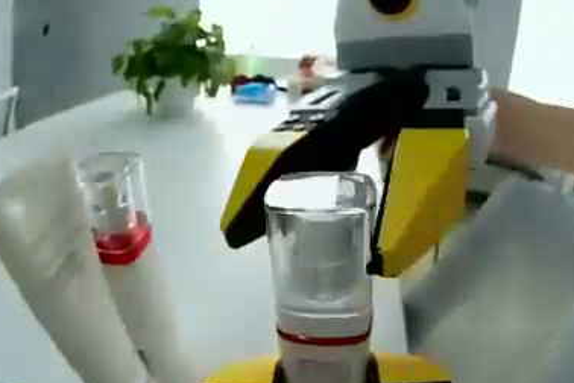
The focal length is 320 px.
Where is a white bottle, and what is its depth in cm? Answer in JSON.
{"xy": [319, 213], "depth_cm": 7.3}
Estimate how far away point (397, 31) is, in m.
0.146
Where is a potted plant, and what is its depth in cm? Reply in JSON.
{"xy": [167, 66], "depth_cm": 76.5}
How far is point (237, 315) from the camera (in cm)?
27.4
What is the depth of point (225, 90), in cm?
134.1
